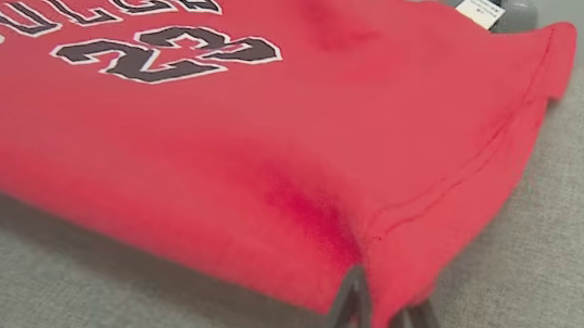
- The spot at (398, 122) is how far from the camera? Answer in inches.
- Approx. 8.3 in.
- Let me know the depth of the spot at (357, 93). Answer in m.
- Approx. 0.235 m.
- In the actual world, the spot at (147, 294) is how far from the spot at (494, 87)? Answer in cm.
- Approx. 16.9 cm.
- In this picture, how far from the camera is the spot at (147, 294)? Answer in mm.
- Approx. 186 mm.
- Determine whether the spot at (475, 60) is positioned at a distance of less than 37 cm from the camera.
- Yep.
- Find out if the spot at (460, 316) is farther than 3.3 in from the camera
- Yep.
